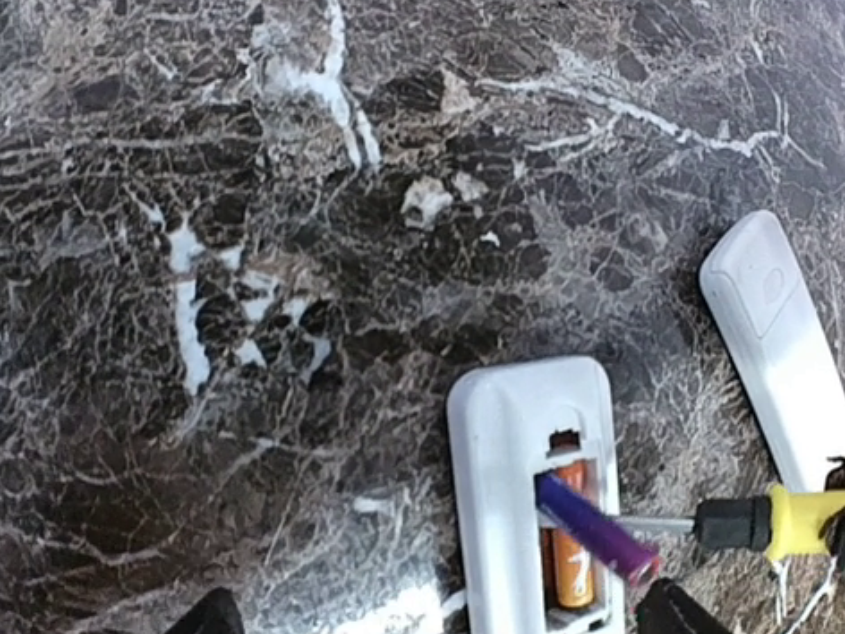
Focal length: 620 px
If the white remote at (756, 292) had been mistakenly moved to exactly where the orange battery at (580, 577) is, which way would it need to go back in the image, right or left? Return JSON.
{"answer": "right"}
Suppose the white remote at (756, 292) leans over sideways onto the purple battery at (629, 559). Which side of the white remote at (756, 292) should be propped, left or right, camera's view? Return JSON.
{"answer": "left"}
If the orange battery at (580, 577) is dragged toward the screwdriver at (779, 523), which side of the orange battery at (580, 577) leads, left or right? Return JSON.
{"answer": "right"}
Would cropping away the left half of this picture keep the screwdriver at (779, 523) in view? Return JSON.
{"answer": "yes"}
Suppose the robot wants the purple battery at (629, 559) to leave its view as fast as possible. Should it rotate the camera right or left? Return JSON.
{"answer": "left"}
